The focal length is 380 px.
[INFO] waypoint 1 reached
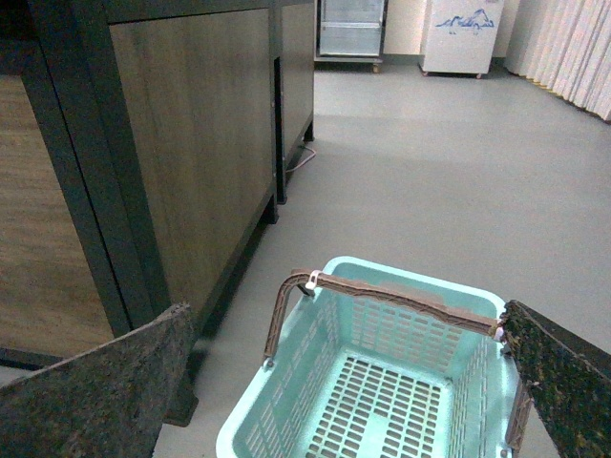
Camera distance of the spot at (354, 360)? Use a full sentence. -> In camera coordinates, the spot at (354, 360) has a depth of 680 millimeters.
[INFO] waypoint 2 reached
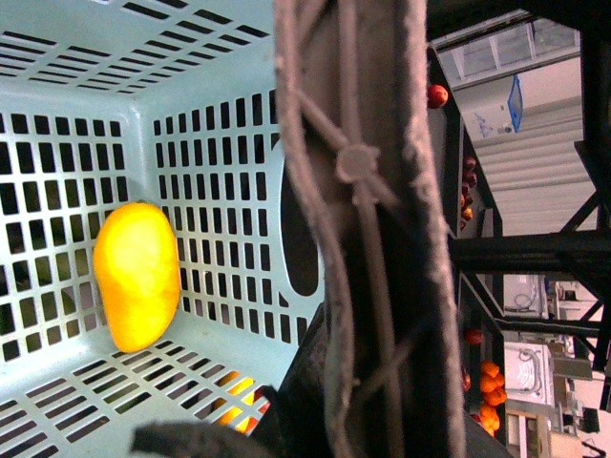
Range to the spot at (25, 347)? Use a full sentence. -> The camera's distance to the spot at (25, 347) comes out to 267 millimeters.
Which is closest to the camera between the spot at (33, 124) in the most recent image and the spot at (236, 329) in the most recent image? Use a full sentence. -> Between the spot at (236, 329) in the most recent image and the spot at (33, 124) in the most recent image, the nearer to the camera turns out to be the spot at (33, 124) in the most recent image.
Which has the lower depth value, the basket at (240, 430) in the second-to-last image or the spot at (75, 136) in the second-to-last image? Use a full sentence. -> Of the two, the basket at (240, 430) in the second-to-last image and the spot at (75, 136) in the second-to-last image, the one nearest the camera is the spot at (75, 136) in the second-to-last image.
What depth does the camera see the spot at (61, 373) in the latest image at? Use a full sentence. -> The camera is separated from the spot at (61, 373) in the latest image by 282 millimeters.
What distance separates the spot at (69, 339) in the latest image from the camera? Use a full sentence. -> The spot at (69, 339) in the latest image is at a depth of 289 millimeters.
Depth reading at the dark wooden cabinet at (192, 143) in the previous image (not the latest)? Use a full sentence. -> The image puts the dark wooden cabinet at (192, 143) in the previous image (not the latest) at a depth of 517 millimeters.
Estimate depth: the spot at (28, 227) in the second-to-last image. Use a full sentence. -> The spot at (28, 227) in the second-to-last image is at a depth of 413 millimeters.
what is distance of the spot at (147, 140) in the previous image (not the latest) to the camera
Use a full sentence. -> Along the camera's viewing axis, the spot at (147, 140) in the previous image (not the latest) is 397 millimeters out.
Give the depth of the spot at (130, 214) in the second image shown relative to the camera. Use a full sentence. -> The spot at (130, 214) in the second image shown appears at a camera distance of 291 millimeters.
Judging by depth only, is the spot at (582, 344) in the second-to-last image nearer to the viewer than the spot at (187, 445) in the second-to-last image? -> yes
